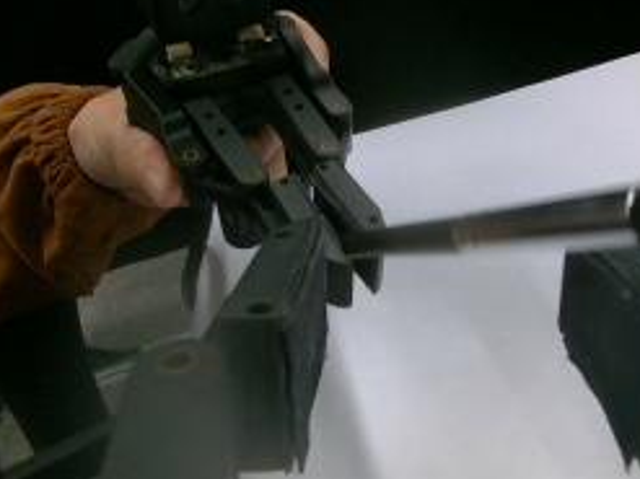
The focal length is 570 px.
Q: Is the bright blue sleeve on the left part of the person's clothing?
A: The sleeve on the left is part of their clothing, but it is orange-brown rather than bright blue.
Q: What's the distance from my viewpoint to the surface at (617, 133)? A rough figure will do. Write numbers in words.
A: Three hundred eighty-one millimetres
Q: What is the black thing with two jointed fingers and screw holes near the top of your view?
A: It is a mechanical gripper that a person is holding.
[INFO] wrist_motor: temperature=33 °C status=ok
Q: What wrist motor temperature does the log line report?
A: 33 °C
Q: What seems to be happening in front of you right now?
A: A person seems to be using a hand-held gripper to pass a thin dark rod to or from your gripper.
